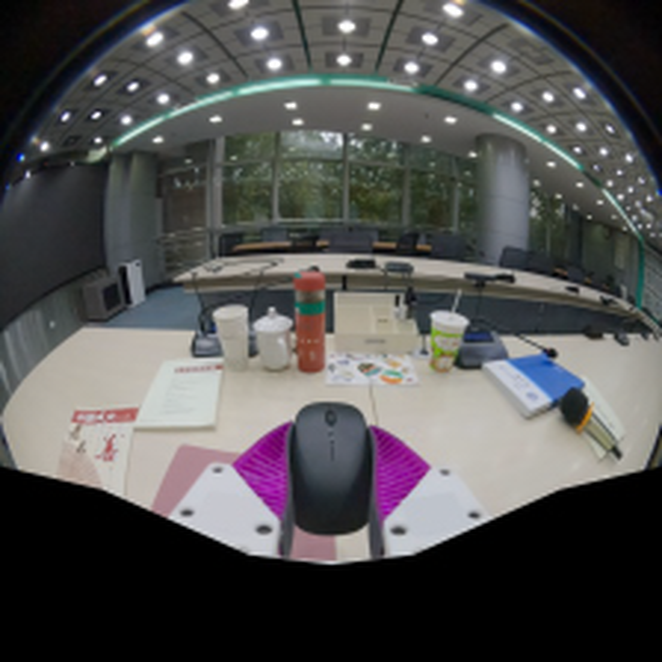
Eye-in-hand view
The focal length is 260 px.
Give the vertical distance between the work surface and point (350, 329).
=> 1.9 in.
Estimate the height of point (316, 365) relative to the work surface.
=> 0.7 in.
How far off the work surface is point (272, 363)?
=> 0.9 in.
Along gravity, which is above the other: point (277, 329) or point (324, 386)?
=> Point (277, 329).
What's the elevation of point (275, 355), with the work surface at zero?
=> 1.8 in.
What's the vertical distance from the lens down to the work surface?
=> 13.0 in.
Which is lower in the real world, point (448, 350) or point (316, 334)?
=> Point (448, 350).
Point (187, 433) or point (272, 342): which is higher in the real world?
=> Point (272, 342).
